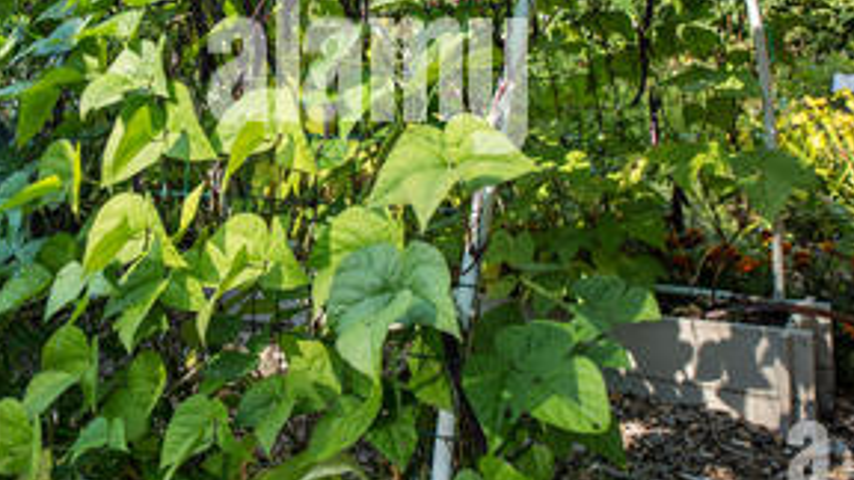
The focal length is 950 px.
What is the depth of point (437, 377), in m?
1.415
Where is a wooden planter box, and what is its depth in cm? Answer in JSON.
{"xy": [733, 368], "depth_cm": 280.3}
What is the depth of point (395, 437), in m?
1.419
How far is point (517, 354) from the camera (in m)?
1.372
